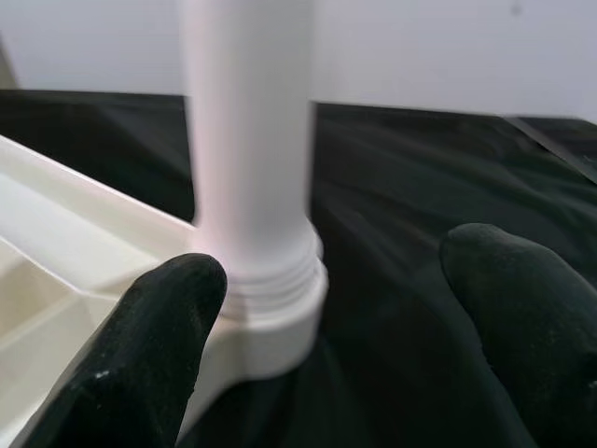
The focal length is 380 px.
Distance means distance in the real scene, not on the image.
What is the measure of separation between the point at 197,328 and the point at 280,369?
0.08 meters

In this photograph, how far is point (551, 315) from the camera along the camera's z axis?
0.07m

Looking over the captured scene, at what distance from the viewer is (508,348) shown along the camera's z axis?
6.9 cm

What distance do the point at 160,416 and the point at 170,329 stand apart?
0.01 m

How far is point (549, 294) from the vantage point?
6.7 cm

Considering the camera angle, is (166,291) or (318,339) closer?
(166,291)

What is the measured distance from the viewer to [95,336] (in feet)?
0.22

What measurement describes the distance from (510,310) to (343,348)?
105 millimetres

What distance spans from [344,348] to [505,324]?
103 millimetres

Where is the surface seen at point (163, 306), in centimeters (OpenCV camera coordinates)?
(-2.5, 1.6, 7.1)

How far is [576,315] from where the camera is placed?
6.3cm

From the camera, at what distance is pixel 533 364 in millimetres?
66

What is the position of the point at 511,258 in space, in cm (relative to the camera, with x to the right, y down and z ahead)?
(4.2, 0.8, 7.4)

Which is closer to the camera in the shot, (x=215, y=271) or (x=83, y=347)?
(x=83, y=347)

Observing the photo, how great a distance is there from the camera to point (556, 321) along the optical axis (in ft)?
0.21

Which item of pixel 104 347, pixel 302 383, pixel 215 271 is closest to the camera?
pixel 104 347

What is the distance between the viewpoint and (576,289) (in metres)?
0.07

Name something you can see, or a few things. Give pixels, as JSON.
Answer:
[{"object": "threaded collar", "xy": [275, 275]}]
